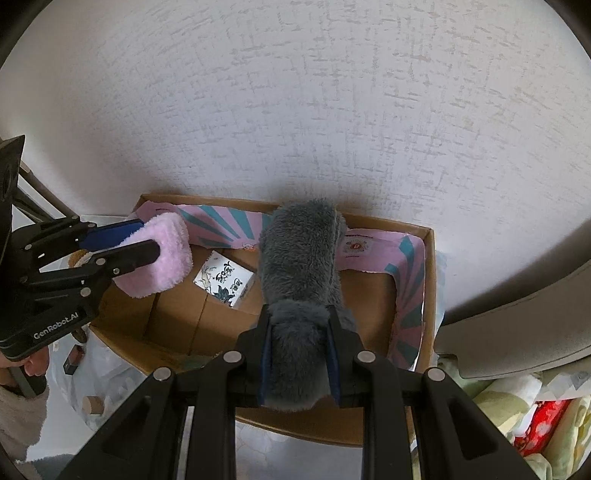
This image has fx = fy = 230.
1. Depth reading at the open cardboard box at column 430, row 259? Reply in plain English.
Measured from the camera, the open cardboard box at column 430, row 259 is 14.8 cm away.
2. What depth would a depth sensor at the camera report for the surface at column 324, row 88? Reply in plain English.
The surface at column 324, row 88 is at a depth of 11.3 cm.
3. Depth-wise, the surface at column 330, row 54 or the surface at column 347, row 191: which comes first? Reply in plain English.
When the surface at column 330, row 54 and the surface at column 347, row 191 are compared by distance to the camera, the closer is the surface at column 330, row 54.
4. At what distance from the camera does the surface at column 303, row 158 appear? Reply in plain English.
In this image, the depth of the surface at column 303, row 158 is roughly 16.4 cm.
